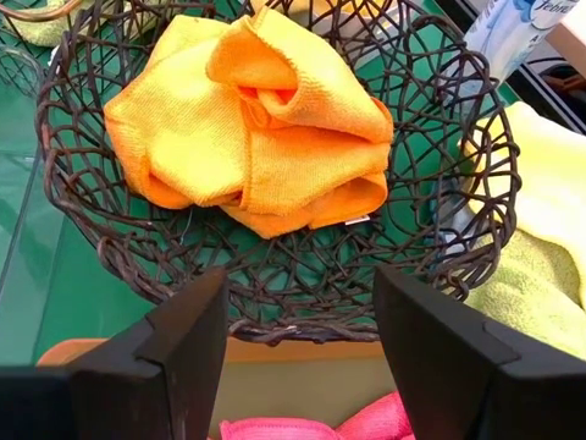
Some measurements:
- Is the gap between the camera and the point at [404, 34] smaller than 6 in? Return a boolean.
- false
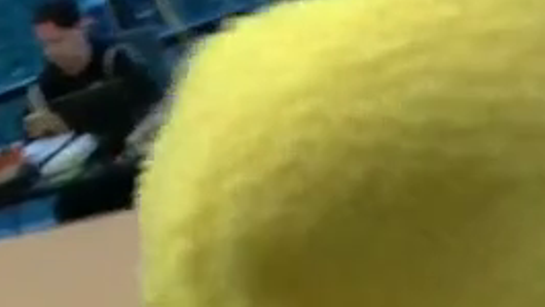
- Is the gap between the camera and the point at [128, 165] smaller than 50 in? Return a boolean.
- false
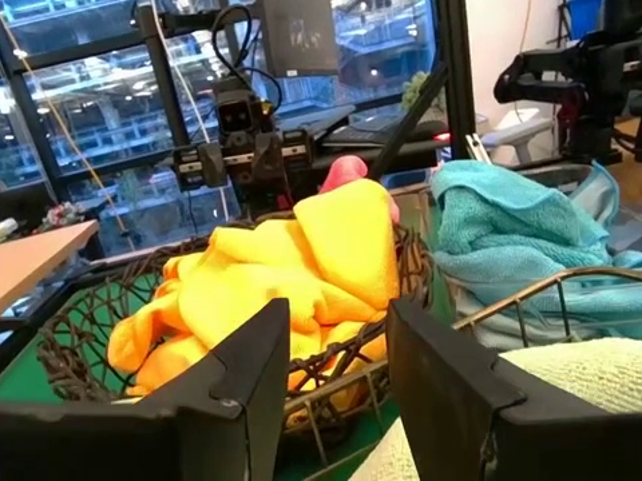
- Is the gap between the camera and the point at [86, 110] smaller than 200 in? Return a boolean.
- true
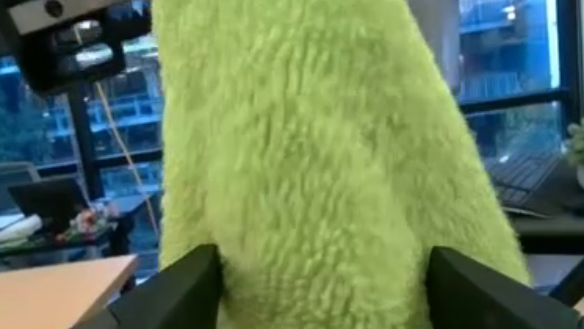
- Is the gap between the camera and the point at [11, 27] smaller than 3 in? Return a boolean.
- false
